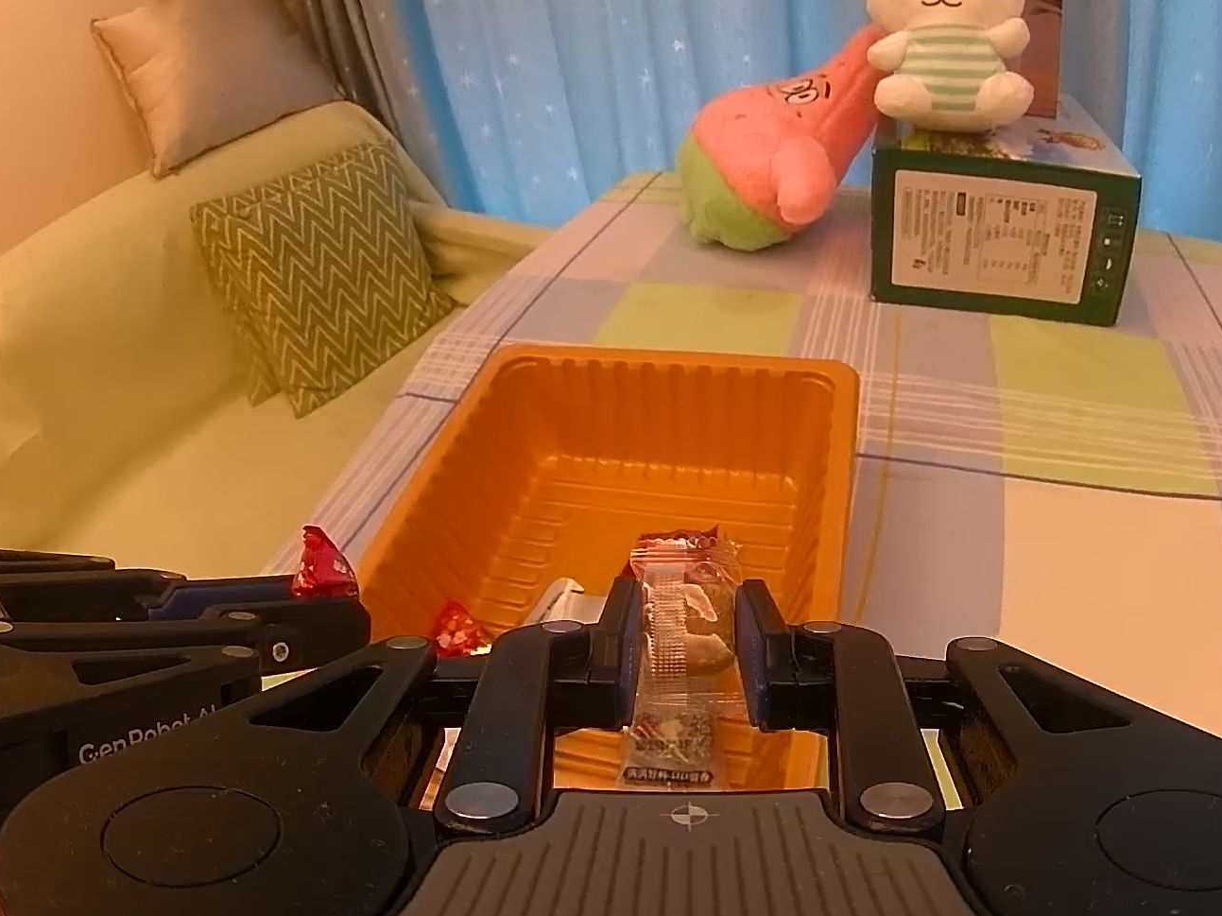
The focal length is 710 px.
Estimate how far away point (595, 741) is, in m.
0.291
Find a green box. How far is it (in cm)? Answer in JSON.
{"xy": [1002, 237], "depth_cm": 47.0}
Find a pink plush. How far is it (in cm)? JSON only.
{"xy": [774, 161], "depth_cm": 54.9}
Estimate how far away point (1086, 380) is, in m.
0.439
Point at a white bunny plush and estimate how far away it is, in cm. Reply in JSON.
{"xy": [945, 27], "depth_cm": 42.6}
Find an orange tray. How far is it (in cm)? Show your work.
Pixel: (464, 473)
Opposite edges: (403, 493), (852, 476)
Size in pixels = √((852 - 403)² + (493 - 476)²) = 449 px
Physical size ≈ 21.7 cm
Depth = focal length × physical size / size in pixels = 710 × 21.7 / 449 = 34.3 cm
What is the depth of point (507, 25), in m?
1.077
